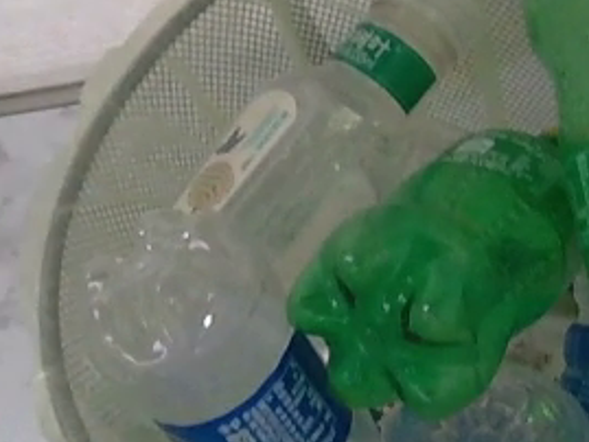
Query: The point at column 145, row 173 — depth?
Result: Roughly 35.1 centimeters
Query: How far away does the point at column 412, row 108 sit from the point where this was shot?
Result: Roughly 34.1 centimeters
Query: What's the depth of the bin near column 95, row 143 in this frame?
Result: Roughly 33.6 centimeters
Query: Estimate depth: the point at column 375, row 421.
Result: Roughly 29.2 centimeters
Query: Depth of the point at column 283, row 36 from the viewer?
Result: Roughly 37.0 centimeters
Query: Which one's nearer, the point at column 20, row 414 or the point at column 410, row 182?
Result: The point at column 410, row 182
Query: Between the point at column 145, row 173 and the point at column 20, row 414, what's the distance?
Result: Roughly 37.4 centimeters
